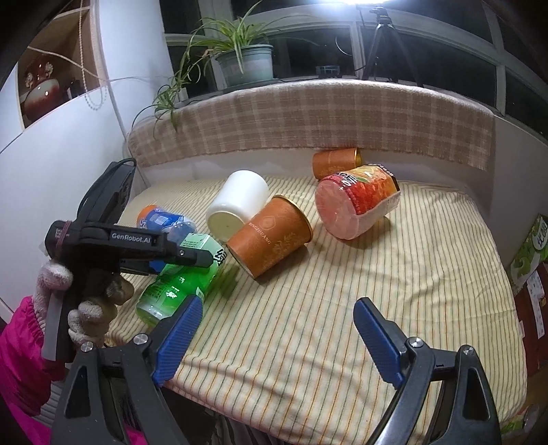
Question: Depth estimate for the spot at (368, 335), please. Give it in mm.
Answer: 88 millimeters

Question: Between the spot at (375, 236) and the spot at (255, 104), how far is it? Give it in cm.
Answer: 32.5 centimeters

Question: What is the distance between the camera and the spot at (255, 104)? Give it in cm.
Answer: 35.5 centimeters

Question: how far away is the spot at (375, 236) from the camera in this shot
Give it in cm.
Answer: 26.8 centimeters

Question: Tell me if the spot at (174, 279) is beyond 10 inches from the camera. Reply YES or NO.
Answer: NO

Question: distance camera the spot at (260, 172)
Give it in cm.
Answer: 46.5 centimeters

